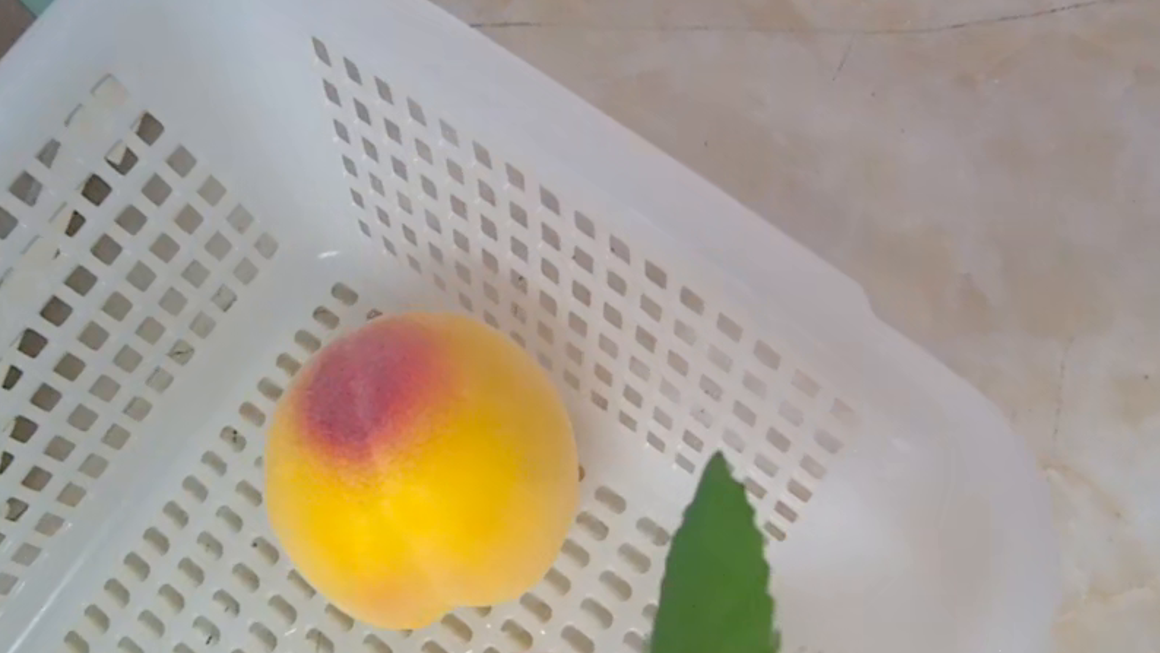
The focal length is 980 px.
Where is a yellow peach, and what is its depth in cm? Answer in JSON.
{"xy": [420, 430], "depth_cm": 23.7}
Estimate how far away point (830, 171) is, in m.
0.33
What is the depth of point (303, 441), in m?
0.24
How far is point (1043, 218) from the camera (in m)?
0.31
